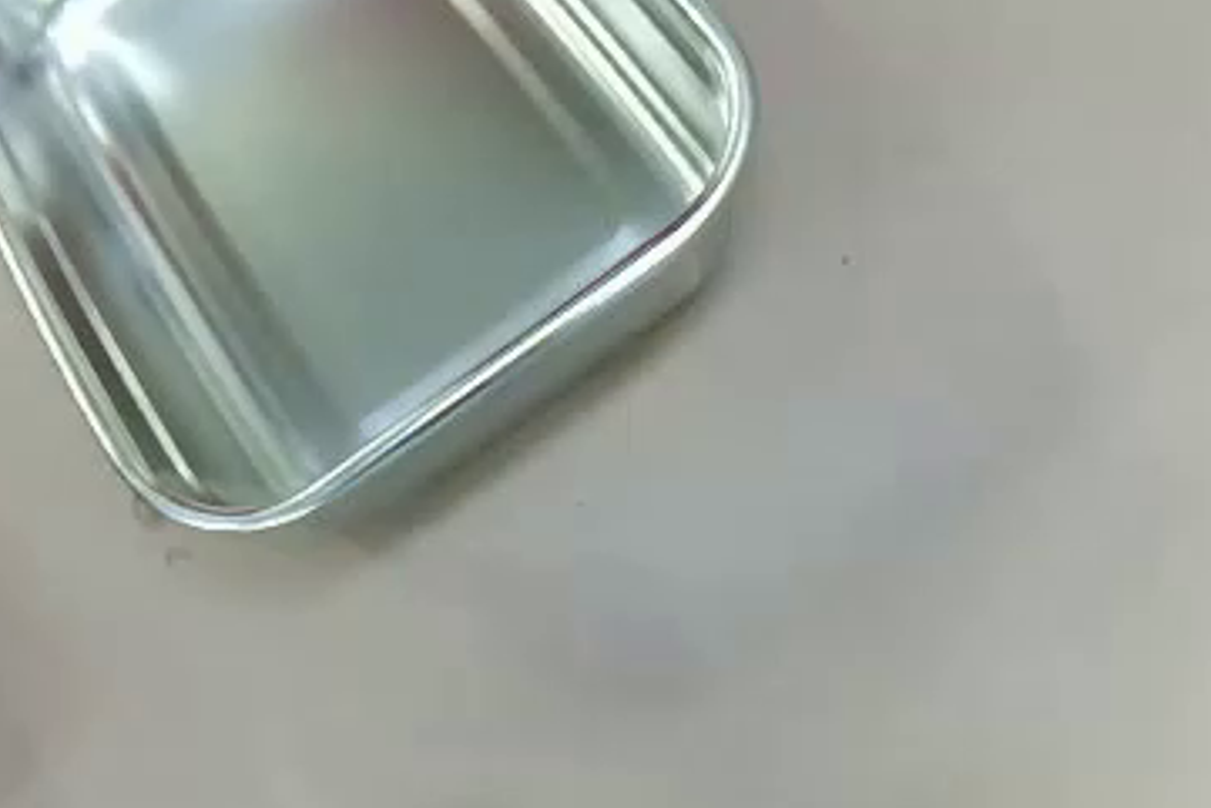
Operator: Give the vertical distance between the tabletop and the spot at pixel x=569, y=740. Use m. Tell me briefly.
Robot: Its height is 0.000 metres.
